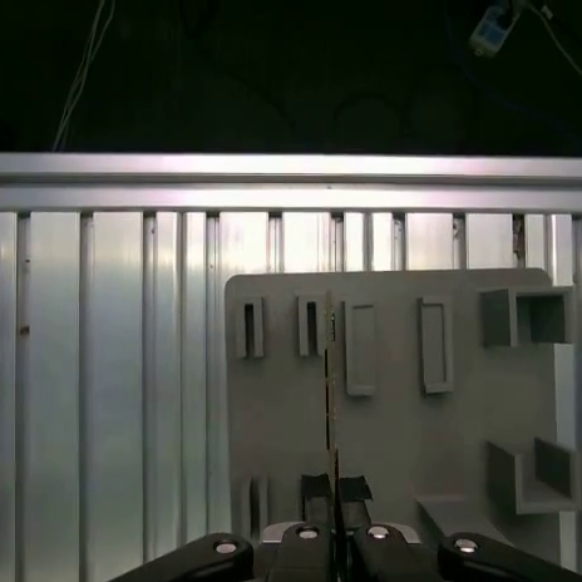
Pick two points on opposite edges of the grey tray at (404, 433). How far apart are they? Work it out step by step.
True span ≈ 20.6 cm
Edges: (230, 420), (554, 413)
Span in the image = √((554 - 230)² + (420 - 413)²) = 324 px
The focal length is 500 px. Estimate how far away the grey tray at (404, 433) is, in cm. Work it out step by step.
Depth = focal length × true span / span in the image = 500 × 20.6 / 324 = 31.8 cm
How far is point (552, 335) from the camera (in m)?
0.294
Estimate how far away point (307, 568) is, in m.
0.096
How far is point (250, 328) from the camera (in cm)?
29.4
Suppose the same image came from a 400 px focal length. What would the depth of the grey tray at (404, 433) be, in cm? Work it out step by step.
Depth = focal length × true span / span in the image = 400 × 20.6 / 324 = 25.4 cm
